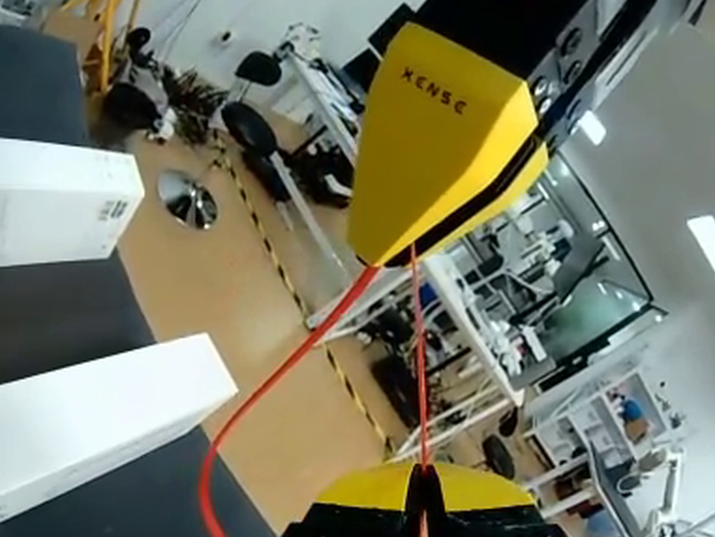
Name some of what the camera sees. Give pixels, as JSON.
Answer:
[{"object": "red strap", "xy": [421, 378]}]

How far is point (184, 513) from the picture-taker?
302 millimetres

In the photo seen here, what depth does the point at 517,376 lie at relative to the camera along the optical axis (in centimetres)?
154.4

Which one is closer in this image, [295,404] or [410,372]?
[295,404]

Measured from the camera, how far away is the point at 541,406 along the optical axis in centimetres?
413.7

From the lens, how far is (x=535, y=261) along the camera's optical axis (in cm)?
269.1

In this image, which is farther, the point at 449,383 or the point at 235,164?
the point at 449,383

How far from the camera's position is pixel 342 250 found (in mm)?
3112

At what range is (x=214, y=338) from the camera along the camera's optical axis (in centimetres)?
151.8

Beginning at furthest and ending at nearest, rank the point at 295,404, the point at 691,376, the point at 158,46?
the point at 691,376 → the point at 158,46 → the point at 295,404

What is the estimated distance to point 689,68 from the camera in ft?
5.20

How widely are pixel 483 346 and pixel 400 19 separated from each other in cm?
196.6

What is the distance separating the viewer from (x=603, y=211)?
4.96m

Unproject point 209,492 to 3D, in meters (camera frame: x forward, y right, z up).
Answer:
(0.339, -0.162, -0.222)

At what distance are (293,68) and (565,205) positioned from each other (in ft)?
14.91

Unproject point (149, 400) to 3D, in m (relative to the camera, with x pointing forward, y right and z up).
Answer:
(0.251, -0.157, -0.092)

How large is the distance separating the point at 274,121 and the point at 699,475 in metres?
5.97

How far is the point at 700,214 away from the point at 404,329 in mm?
2832
